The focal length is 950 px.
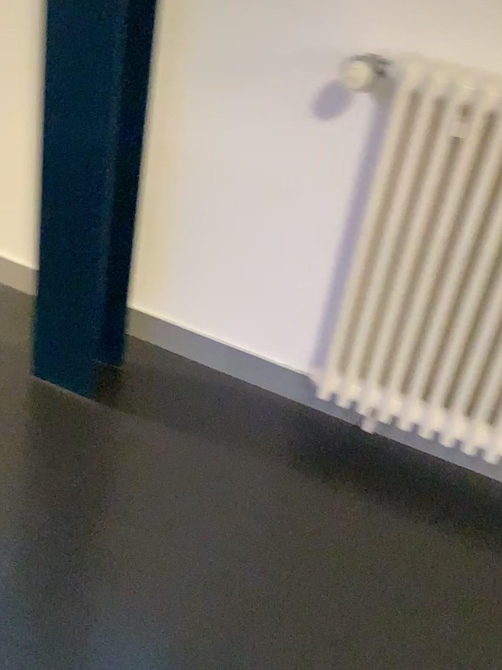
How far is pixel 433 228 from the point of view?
1.83 m

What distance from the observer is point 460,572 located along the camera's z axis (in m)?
1.86

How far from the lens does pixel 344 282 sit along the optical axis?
6.61ft

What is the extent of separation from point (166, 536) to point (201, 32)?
1003mm

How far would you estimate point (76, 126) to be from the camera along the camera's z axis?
6.01 ft

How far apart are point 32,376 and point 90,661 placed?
753 millimetres

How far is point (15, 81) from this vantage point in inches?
85.7

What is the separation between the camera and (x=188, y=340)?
90.6 inches

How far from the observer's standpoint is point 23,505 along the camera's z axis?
180cm

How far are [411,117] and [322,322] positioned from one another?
52 cm

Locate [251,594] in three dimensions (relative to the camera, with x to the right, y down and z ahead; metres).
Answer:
(0.00, 0.47, 1.72)

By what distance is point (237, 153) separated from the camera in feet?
6.60

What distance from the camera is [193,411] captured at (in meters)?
2.13

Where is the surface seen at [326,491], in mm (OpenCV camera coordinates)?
(158, 328, 1993)

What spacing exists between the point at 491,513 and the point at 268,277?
27.3 inches

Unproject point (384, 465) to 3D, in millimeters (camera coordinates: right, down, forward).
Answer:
(293, 286, 2097)
